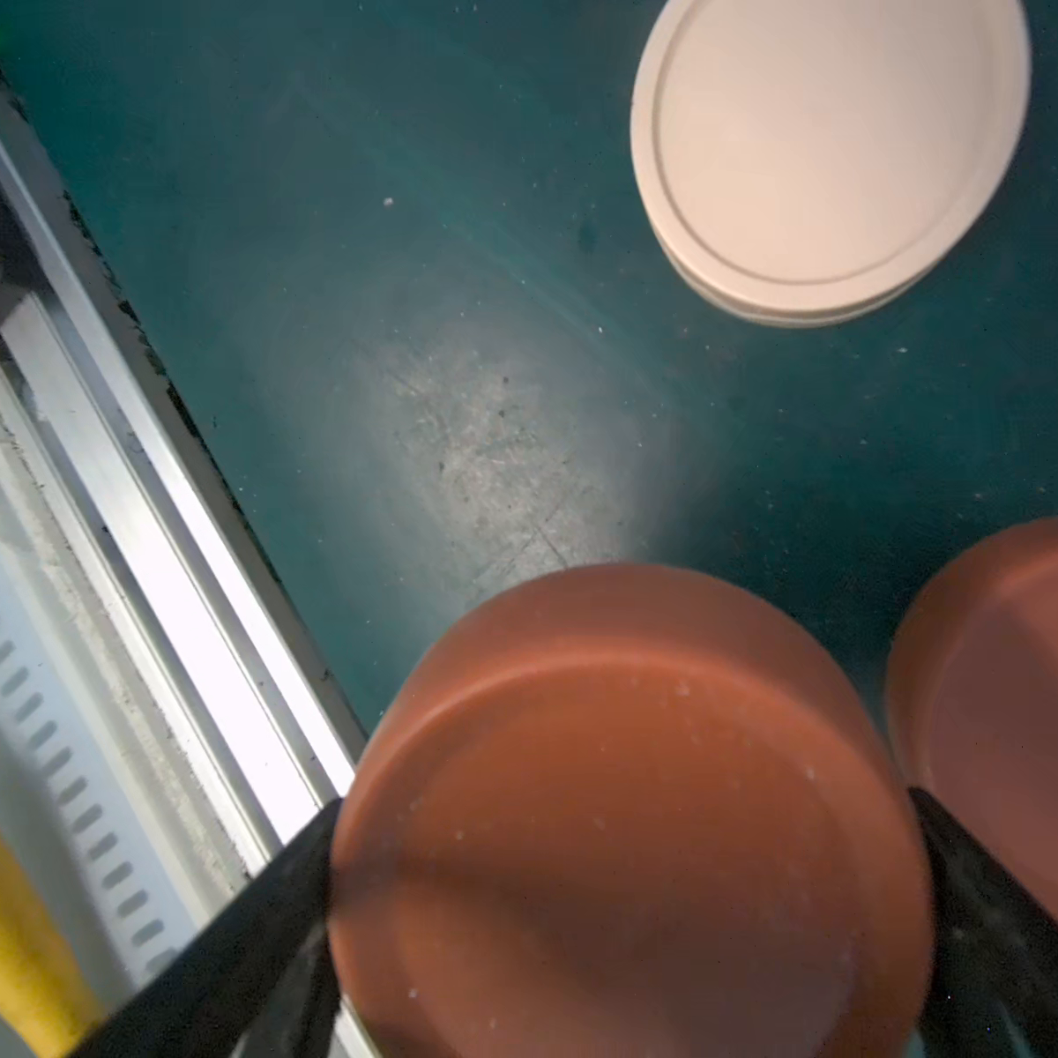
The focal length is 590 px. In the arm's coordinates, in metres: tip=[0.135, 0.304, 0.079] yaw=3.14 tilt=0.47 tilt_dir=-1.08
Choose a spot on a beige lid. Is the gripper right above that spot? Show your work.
Beige lid: at (826, 122)
Going straight down, the gripper lands at: (670, 681)
Gap right in the image ~ 0.035 m
Gap up in the image ~ 0.123 m
Image right, in the arm's axes = (cos(yaw), sin(yaw)) = (cos(3.14), sin(3.14)) = (-1.000, 0.002)
Image up, in the arm's axes = (-sin(yaw), cos(yaw)) = (-0.002, -1.000)
Move = gap right * image right + gap up * image up = 0.035 * (-1.000, 0.002) + 0.123 * (-0.002, -1.000) = (-0.035, -0.123) m
Goal = tip + move = (0.135, 0.304) + (-0.035, -0.123) = (0.100, 0.181) m
Length of the move = sqrt((-0.035)**2 + (-0.123)**2) = 0.128 m
Lined up (within 0.02 m)? 0.128 >= 0.02, so no
